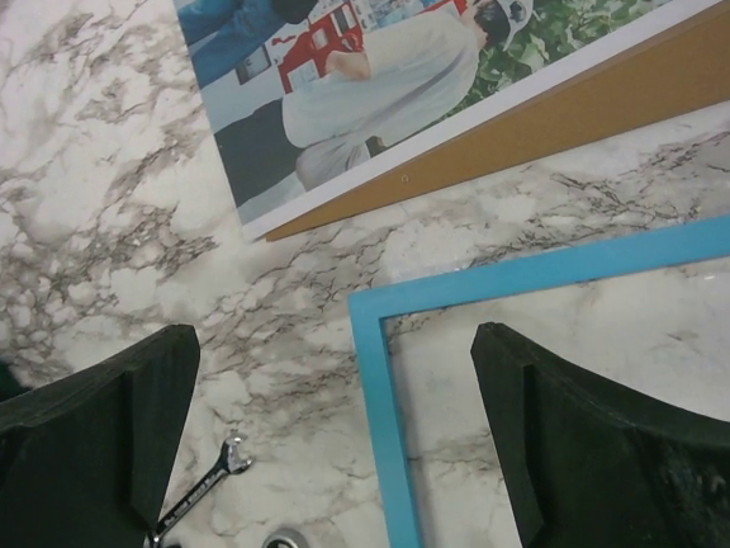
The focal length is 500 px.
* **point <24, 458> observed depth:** 71 mm
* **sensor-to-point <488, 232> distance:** 319 mm
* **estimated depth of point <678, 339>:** 277 mm
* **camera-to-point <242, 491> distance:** 386 mm
